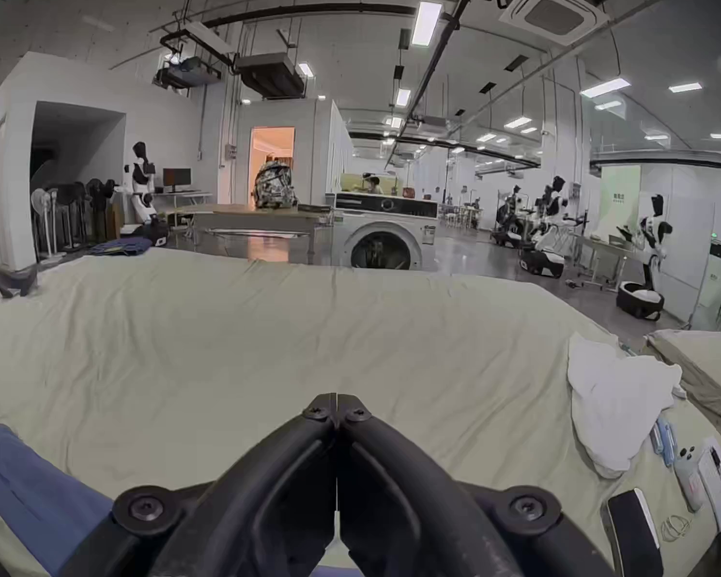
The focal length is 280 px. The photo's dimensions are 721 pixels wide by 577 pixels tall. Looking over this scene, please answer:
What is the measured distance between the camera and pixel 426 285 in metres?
0.882

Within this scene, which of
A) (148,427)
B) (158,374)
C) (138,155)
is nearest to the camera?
(148,427)

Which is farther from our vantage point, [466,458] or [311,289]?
[311,289]

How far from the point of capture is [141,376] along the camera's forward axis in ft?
1.088

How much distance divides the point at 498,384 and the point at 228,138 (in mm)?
6938

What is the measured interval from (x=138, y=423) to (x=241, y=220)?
128.6 centimetres

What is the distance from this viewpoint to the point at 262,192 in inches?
56.07

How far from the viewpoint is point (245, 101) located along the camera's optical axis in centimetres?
534.2

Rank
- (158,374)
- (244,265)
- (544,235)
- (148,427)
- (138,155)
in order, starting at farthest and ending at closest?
(544,235) > (138,155) > (244,265) > (158,374) > (148,427)

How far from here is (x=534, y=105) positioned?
5220 millimetres

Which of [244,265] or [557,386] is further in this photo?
[244,265]

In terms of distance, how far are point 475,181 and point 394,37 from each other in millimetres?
4392

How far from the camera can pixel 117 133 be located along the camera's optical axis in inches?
120.07

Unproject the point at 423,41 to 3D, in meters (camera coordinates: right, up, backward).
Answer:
(1.071, 3.739, -3.018)

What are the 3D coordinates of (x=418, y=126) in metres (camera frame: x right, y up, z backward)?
(1.720, 4.565, -6.829)

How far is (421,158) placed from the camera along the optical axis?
6.936 meters

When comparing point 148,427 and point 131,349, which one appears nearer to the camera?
point 148,427

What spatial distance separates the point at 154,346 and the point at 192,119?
6.839 meters

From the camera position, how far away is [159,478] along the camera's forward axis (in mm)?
199

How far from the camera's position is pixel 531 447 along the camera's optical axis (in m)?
0.290

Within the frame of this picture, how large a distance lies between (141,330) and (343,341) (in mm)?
421

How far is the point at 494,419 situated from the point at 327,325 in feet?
1.228

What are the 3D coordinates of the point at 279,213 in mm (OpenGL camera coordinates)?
(-407, 379, -1315)
